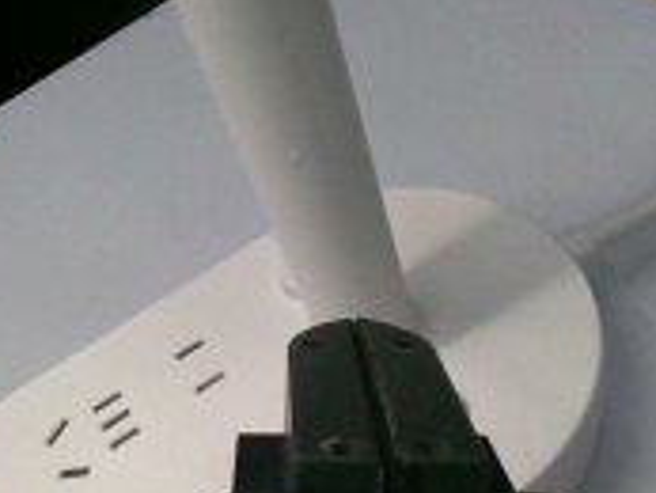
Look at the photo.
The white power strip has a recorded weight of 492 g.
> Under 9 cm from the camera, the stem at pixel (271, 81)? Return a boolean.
False
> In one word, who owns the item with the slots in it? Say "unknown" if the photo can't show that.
Unknown
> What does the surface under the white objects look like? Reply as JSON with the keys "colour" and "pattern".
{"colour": "pale bluish grey", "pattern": "plain"}
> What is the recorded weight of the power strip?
It is 492 g.
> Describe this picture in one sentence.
A black gripper is in front of a white power strip with outlet slots, which has a rounded end with a white post standing up from it and a cord coming out of the side.
